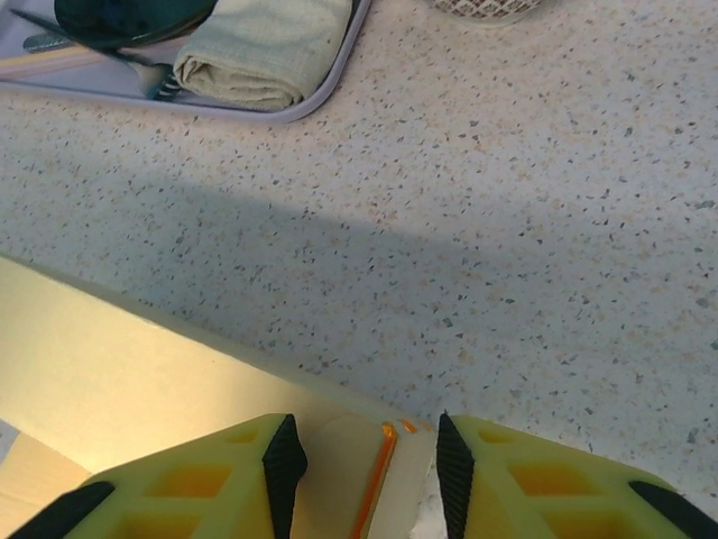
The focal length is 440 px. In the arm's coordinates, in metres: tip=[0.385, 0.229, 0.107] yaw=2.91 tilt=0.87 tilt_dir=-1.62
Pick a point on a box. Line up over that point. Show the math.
Box: pixel (387, 473)
Going straight down, the gripper lands at: (367, 437)
Error right in the picture ≈ 0.004 m
Error up in the picture ≈ -0.007 m
Picture right, in the arm's axes = (cos(yaw), sin(yaw)) = (cos(2.91), sin(2.91)) = (-0.973, 0.230)
Picture up, in the arm's axes = (-sin(yaw), cos(yaw)) = (-0.230, -0.973)
Move = error right · picture right + error up · picture up = 0.004 · (-0.973, 0.230) + (-0.007) · (-0.230, -0.973) = (-0.002, 0.008) m
New position = tip + move = (0.385, 0.229) + (-0.002, 0.008) = (0.383, 0.237) m
Length of the move = √((-0.002)² + 0.008²) = 0.008 m
Lined up to begin with (within 0.02 m)? 0.008 < 0.02, so yes
